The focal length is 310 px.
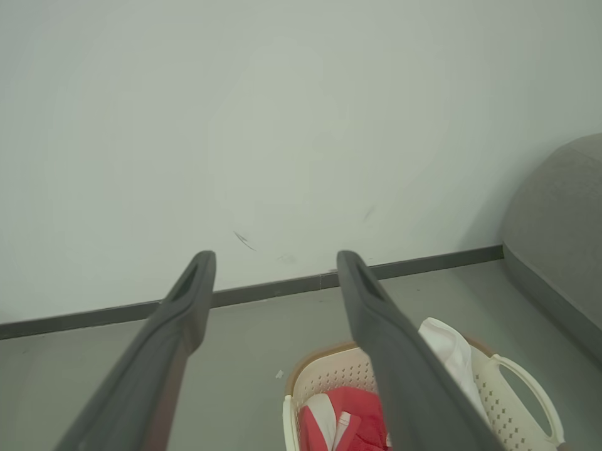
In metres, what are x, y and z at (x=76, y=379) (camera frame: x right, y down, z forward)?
(-0.421, 0.293, 0.549)

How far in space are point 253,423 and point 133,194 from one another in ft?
1.420

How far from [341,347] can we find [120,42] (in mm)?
515

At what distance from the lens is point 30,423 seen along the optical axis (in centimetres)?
48.2

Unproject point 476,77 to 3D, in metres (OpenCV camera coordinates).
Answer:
(0.290, -0.245, 0.511)

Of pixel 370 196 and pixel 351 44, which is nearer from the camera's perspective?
pixel 351 44

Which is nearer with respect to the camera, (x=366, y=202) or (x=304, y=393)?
(x=304, y=393)

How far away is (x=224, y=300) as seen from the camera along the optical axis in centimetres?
69.1

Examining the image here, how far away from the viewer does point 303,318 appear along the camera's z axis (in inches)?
25.86

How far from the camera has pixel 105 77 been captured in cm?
41.0

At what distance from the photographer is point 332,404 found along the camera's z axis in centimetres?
40.9

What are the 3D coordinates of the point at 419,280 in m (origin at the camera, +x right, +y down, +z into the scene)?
(0.276, 0.128, 0.741)

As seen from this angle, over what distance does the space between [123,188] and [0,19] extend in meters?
0.275

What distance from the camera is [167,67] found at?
0.420 m

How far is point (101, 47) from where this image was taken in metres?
0.389

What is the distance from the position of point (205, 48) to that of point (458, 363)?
54.8cm

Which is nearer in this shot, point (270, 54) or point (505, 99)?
point (270, 54)

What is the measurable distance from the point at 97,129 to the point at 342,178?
41.8 centimetres

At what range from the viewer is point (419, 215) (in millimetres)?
669

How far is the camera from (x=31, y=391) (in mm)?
528

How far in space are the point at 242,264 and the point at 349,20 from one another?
482 mm
